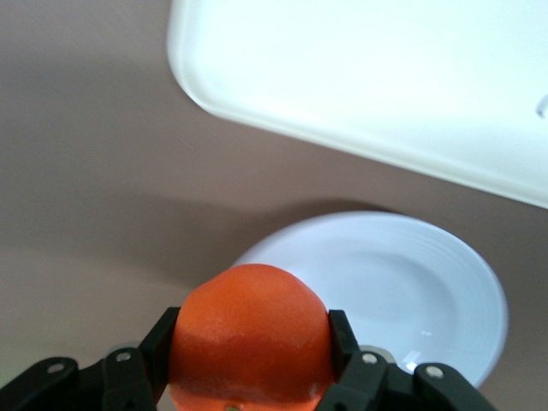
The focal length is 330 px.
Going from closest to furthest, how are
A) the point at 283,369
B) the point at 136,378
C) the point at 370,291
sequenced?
the point at 136,378 < the point at 283,369 < the point at 370,291

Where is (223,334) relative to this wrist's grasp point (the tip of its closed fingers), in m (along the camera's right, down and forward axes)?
(-0.009, -0.016, -0.041)

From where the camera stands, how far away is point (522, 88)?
206 mm

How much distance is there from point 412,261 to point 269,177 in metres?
0.123

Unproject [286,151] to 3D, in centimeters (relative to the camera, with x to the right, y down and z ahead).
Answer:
(0.7, -4.0, 22.9)

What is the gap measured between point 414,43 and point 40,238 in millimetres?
303

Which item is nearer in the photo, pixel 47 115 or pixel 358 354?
pixel 358 354

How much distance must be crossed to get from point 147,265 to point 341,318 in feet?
0.594

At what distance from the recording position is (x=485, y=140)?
220mm

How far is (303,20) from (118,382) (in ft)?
0.655

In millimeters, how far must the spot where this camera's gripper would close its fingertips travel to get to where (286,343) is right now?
45

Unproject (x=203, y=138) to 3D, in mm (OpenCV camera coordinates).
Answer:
(-50, -49, 227)

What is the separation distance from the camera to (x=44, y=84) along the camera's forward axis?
0.709 feet

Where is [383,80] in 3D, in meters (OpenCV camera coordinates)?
(0.067, -0.080, 0.207)

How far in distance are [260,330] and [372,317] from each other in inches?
7.11

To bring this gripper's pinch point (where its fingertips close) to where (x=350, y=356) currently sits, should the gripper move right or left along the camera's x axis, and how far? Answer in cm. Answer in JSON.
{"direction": "right", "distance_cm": 3.7}

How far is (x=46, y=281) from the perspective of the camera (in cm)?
27.7

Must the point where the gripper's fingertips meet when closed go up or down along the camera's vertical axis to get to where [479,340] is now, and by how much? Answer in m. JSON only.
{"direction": "down", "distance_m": 0.045}

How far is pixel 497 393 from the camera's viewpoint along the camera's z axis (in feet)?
1.028

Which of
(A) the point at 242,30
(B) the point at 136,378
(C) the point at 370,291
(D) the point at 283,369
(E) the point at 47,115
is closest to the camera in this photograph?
(B) the point at 136,378

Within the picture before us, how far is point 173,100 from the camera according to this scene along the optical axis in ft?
0.716

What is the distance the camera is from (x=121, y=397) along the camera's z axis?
0.085m

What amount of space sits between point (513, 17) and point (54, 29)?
10.83 inches

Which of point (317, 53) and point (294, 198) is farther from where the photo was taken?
point (294, 198)

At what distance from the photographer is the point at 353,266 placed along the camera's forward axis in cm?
25.6

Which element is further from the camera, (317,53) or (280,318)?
(317,53)

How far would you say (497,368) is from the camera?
301mm
